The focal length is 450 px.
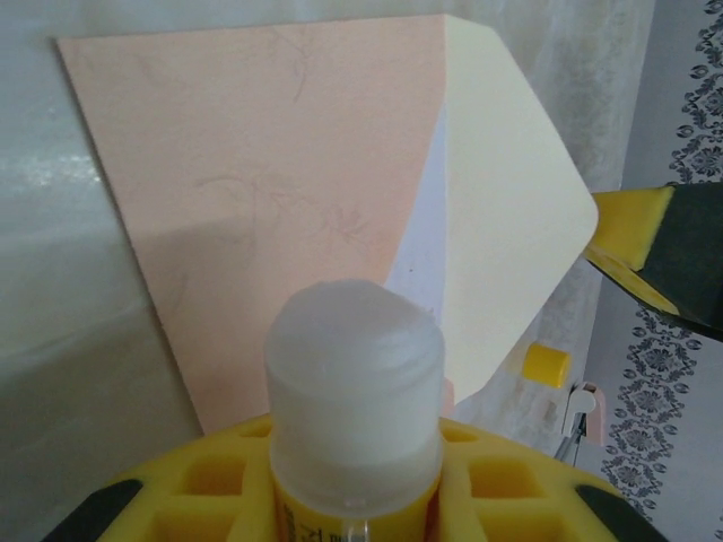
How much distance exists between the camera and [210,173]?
3.36 inches

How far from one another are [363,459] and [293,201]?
6.6 centimetres

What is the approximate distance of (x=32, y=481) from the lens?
0.072 metres

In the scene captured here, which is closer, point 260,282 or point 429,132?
point 260,282

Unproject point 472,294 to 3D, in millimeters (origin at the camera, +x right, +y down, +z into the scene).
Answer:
(49, 8, 183)

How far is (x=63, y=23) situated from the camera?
0.063 meters

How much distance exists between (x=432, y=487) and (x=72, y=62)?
3.25 inches

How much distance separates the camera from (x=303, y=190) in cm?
10.5

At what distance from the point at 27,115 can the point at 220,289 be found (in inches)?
1.72

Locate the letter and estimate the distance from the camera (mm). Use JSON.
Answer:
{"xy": [424, 254], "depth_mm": 154}

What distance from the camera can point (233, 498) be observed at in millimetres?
61

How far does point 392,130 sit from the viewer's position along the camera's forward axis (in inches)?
5.00

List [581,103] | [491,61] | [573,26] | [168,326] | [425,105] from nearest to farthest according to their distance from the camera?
[168,326], [425,105], [491,61], [573,26], [581,103]

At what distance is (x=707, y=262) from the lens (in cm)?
17.0

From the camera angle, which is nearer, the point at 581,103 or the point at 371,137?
the point at 371,137

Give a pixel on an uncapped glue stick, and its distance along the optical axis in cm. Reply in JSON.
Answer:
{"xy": [354, 378], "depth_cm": 4.8}

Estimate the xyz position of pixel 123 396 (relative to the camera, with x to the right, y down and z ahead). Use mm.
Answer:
(-42, 22, 81)

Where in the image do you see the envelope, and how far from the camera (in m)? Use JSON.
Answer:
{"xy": [260, 192], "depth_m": 0.095}

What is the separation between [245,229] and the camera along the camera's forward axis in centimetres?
9.4
